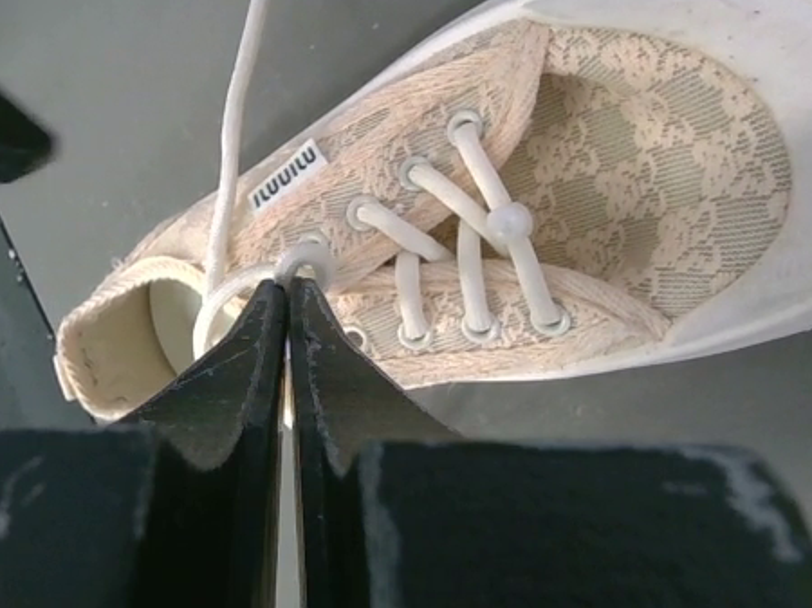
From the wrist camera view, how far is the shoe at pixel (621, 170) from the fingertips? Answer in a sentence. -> The Euclidean distance from the gripper fingertips to the shoe at pixel (621, 170) is 7.9 centimeters.
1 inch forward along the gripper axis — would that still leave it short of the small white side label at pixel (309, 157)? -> Yes
